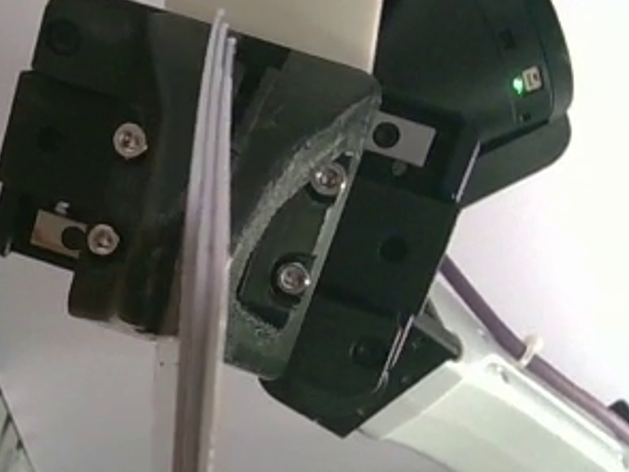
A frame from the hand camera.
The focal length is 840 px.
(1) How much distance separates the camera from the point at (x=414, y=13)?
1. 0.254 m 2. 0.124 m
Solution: 1.
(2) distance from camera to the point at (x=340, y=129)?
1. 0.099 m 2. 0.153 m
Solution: 2.
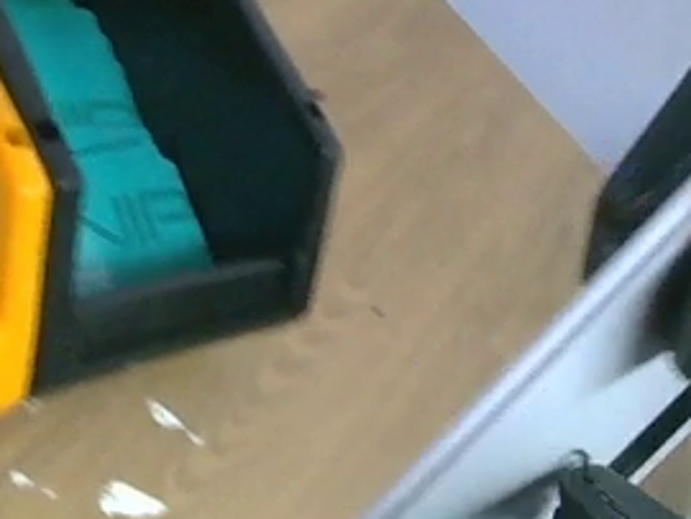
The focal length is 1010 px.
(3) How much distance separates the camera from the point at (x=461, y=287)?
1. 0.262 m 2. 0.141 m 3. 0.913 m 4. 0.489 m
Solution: 4.
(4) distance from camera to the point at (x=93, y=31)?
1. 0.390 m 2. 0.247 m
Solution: 1.
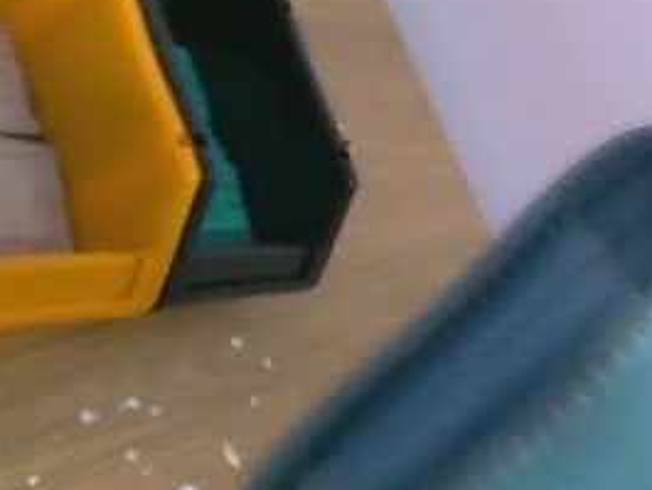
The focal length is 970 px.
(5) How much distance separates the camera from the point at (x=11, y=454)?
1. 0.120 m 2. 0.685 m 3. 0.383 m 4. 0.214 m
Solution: 3.
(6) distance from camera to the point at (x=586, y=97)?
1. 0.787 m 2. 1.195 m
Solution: 1.
